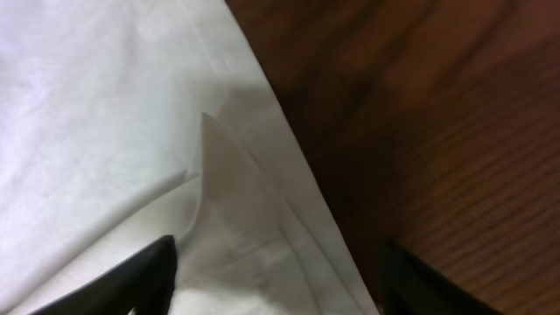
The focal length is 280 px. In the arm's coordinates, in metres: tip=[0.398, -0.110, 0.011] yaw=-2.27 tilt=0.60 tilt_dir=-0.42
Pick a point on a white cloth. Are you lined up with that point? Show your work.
White cloth: at (117, 66)
Going straight down, the gripper lands at: (287, 249)
Offset right in the picture ≈ -0.086 m
Offset up in the picture ≈ 0.086 m
Picture right, in the arm's axes = (cos(yaw), sin(yaw)) = (cos(-2.27), sin(-2.27)) = (-0.644, -0.765)
Picture up, in the arm's axes = (-sin(yaw), cos(yaw)) = (0.765, -0.644)
Move = offset right × picture right + offset up × picture up = -0.086 × (-0.644, -0.765) + 0.086 × (0.765, -0.644) = (0.121, 0.010) m
Target = tip + move = (0.398, -0.110) + (0.121, 0.010) = (0.519, -0.100) m
Distance to move = √(0.121² + 0.010²) = 0.121 m
Lined up (within 0.02 m)? 0.121 ≥ 0.02, so no
